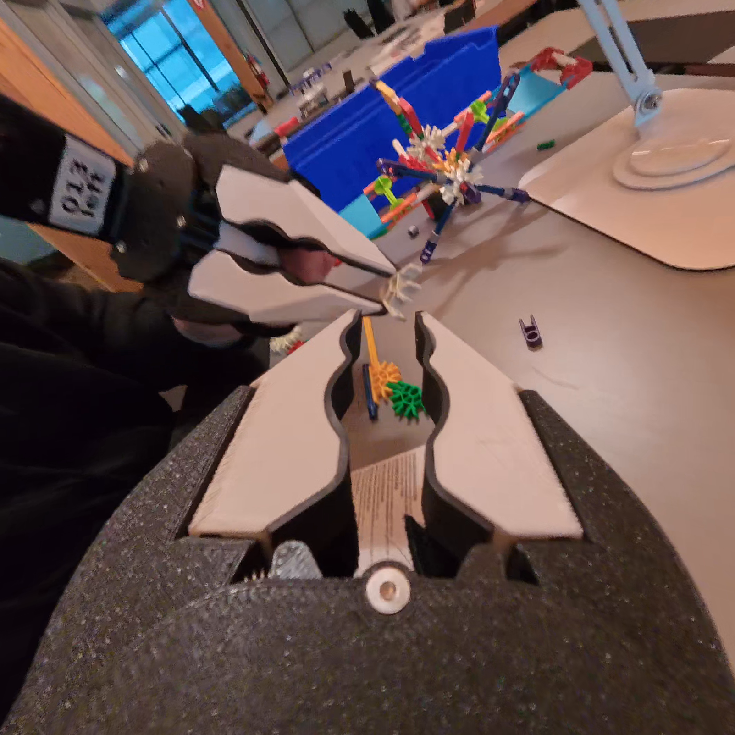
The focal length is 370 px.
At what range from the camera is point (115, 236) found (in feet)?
0.68

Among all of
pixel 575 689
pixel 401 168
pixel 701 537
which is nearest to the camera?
pixel 575 689

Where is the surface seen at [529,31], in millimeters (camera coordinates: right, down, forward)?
(318, -657, 671)

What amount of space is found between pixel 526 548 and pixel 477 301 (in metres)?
0.25

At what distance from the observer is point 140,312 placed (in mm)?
364

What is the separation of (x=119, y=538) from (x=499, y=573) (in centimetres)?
6.2

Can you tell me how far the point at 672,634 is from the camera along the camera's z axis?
0.162 ft

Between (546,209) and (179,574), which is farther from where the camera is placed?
(546,209)

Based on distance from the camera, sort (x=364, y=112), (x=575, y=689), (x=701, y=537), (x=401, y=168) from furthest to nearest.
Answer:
(x=364, y=112) → (x=401, y=168) → (x=701, y=537) → (x=575, y=689)

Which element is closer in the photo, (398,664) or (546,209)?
(398,664)

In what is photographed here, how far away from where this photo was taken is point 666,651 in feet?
0.16

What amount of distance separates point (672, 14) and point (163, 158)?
634 millimetres

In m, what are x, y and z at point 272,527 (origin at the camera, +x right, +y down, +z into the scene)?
(-0.016, 0.027, 0.065)

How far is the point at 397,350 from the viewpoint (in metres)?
0.30

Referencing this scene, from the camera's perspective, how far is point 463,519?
0.07m

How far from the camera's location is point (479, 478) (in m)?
0.07

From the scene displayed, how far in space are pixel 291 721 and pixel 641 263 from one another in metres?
0.28

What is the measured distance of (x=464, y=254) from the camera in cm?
33.3

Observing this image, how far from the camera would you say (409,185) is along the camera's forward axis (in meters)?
0.48

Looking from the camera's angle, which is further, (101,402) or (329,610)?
(101,402)

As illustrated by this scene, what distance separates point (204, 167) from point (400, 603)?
206 mm

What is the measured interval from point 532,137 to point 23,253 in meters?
3.51

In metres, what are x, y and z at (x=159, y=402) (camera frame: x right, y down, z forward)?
(-0.206, 0.034, 0.389)
